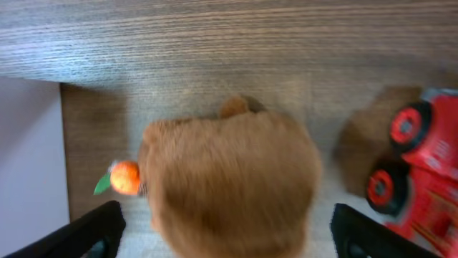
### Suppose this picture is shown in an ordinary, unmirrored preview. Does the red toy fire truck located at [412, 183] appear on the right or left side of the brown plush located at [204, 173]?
right

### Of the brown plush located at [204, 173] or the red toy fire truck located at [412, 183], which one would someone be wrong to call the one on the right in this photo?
the brown plush

